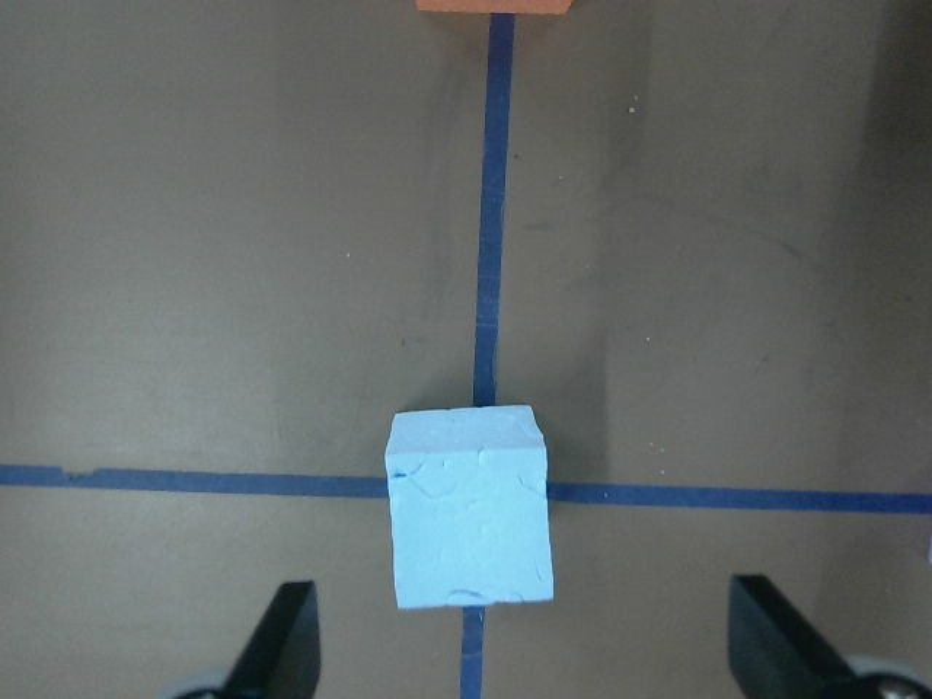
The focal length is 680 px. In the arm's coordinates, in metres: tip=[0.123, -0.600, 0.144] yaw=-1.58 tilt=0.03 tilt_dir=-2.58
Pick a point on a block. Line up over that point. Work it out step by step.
Block: pixel (468, 466)
Going straight down, the gripper lands at: (498, 476)
Gap right in the image ≈ -0.011 m
Gap up in the image ≈ 0.004 m
Image right, in the arm's axes = (cos(yaw), sin(yaw)) = (cos(-1.58), sin(-1.58)) = (-0.009, -1.000)
Image up, in the arm's axes = (-sin(yaw), cos(yaw)) = (1.000, -0.009)
Move = gap right × image right + gap up × image up = -0.011 × (-0.009, -1.000) + 0.004 × (1.000, -0.009) = (0.004, 0.011) m
Goal = tip + move = (0.123, -0.600) + (0.004, 0.011) = (0.127, -0.589) m
Distance to move = √(0.004² + 0.011²) = 0.012 m
Already lined up (within 0.02 m)? 0.012 < 0.02, so yes
